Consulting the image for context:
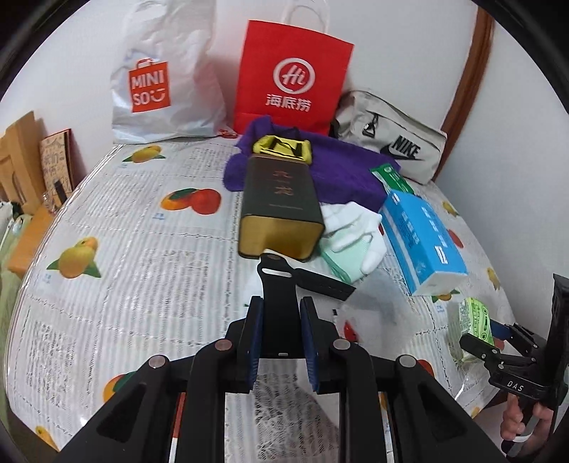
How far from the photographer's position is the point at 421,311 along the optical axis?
0.23m

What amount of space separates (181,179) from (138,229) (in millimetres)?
111

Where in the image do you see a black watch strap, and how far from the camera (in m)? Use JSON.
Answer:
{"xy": [281, 285], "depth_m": 0.132}

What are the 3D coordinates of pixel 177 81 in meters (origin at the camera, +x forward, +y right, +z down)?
(0.258, -0.174, -0.281)

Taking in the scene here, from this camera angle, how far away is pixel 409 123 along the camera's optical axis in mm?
427

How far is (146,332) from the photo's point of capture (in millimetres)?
154

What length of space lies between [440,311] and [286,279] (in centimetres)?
24.6

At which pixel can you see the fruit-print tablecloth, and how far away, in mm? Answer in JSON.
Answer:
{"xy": [125, 230], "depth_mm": 215}

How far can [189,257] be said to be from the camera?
216 millimetres

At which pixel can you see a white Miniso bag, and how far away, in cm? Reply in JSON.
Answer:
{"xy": [160, 78], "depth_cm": 24.2}

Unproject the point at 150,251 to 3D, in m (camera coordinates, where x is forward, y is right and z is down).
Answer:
(0.208, -0.142, 0.005)

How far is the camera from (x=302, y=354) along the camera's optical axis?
0.10m

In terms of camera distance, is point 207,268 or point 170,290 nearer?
point 170,290

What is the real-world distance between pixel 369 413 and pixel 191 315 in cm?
16.9

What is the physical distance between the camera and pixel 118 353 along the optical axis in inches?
5.26

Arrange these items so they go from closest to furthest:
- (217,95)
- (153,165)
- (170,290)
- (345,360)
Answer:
(345,360)
(170,290)
(153,165)
(217,95)

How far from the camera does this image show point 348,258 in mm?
245

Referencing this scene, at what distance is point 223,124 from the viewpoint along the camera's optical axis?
42.2cm

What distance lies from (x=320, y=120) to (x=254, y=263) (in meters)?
0.39

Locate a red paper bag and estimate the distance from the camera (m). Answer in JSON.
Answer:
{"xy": [292, 77], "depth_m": 0.353}

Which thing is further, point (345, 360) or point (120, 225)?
point (120, 225)
